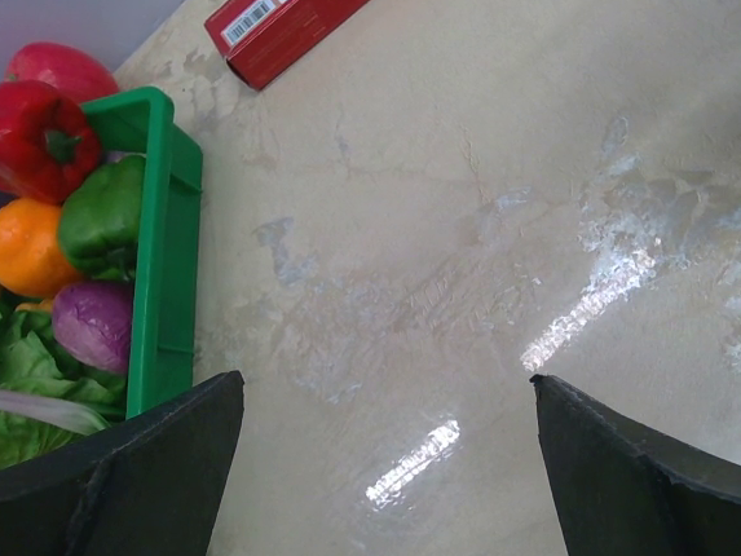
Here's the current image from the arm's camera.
Q1. Where is the red pepper vertically in the frame compared to the orange near x=32, y=267, up or down?
A1. Up.

Q2. Which sideways direction, as seen in the image, moves the gripper toward the red pepper?
A2. Left.

Q3. Assuming the gripper stays put, which way should the orange near x=32, y=267 be moved to align with it? Answer left or right.
A3. Right.

